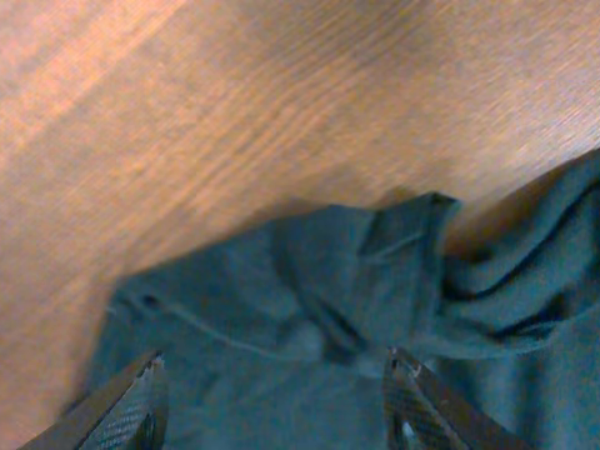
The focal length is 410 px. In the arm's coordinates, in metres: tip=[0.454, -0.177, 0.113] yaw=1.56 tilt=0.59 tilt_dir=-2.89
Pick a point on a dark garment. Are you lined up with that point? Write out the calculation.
Dark garment: at (274, 313)
Where the gripper would land: (312, 318)
Gap right in the picture ≈ -0.020 m
Gap up in the picture ≈ 0.002 m
Picture right, in the arm's axes = (cos(yaw), sin(yaw)) = (cos(1.56), sin(1.56)) = (0.011, 1.000)
Picture up, in the arm's axes = (-sin(yaw), cos(yaw)) = (-1.000, 0.011)
Move = gap right × picture right + gap up × picture up = -0.020 × (0.011, 1.000) + 0.002 × (-1.000, 0.011) = (-0.002, -0.020) m
Goal = tip + move = (0.454, -0.177) + (-0.002, -0.020) = (0.452, -0.197) m
Length of the move = √((-0.002)² + (-0.020)²) = 0.02010 m
Lined up (within 0.02 m)? 0.02010 ≥ 0.02, so no
